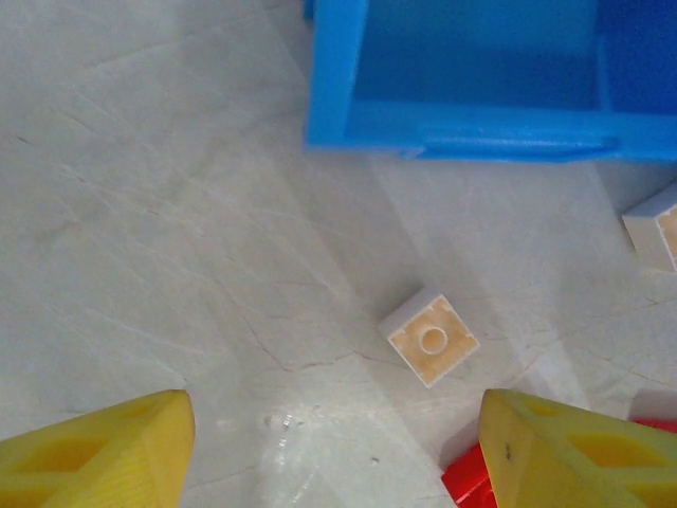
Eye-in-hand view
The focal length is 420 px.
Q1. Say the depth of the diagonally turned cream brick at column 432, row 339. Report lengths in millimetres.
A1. 187 mm

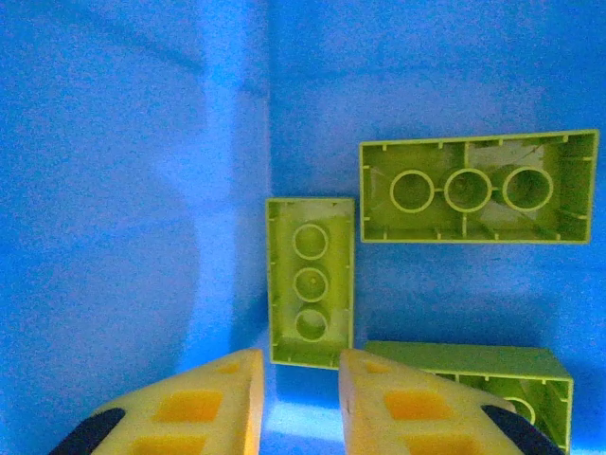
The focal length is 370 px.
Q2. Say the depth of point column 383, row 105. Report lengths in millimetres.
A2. 131 mm

